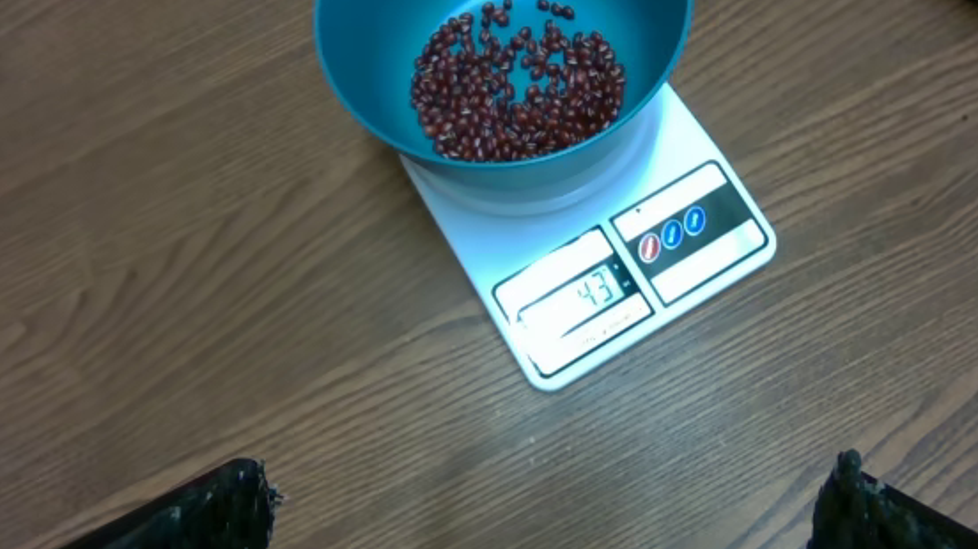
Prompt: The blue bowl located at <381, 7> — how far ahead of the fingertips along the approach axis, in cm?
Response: 25.3 cm

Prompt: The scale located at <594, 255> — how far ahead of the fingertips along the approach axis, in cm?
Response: 21.2 cm

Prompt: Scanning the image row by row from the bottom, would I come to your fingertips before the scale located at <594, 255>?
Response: Yes

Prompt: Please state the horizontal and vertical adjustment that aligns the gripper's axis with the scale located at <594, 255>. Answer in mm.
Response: Right: 23 mm, then down: 46 mm

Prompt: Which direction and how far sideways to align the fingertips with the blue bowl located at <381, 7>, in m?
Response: Left: 0.086 m

